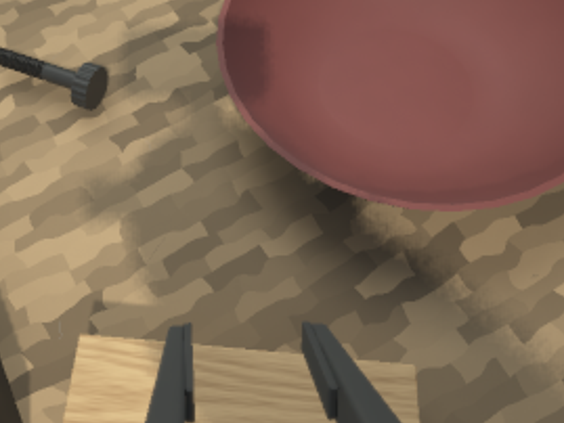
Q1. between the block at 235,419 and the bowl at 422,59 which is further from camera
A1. the bowl

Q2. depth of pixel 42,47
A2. approx. 334 millimeters

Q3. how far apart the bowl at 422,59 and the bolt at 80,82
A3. approx. 178 millimeters

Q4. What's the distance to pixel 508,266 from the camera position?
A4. approx. 296 millimeters

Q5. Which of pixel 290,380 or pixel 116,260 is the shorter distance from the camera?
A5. pixel 290,380

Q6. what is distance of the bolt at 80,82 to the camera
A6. approx. 298 millimeters

